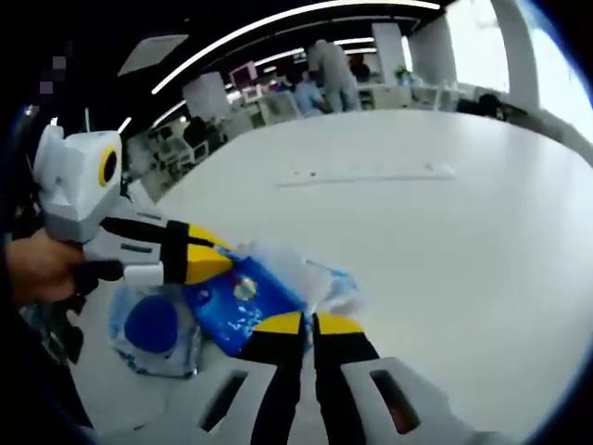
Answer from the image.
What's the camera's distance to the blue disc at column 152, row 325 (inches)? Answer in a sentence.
The blue disc at column 152, row 325 is at a depth of 5.8 inches.
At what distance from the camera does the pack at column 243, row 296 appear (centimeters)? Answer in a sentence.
From the lens, the pack at column 243, row 296 is about 14.4 centimeters away.
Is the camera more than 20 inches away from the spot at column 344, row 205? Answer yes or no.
No
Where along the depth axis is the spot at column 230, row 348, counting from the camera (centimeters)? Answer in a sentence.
The range from the camera to the spot at column 230, row 348 is 11.8 centimeters.
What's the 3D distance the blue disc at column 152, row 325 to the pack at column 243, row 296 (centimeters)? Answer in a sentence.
The pack at column 243, row 296 lies at a distance from the blue disc at column 152, row 325 of about 13.5 centimeters.
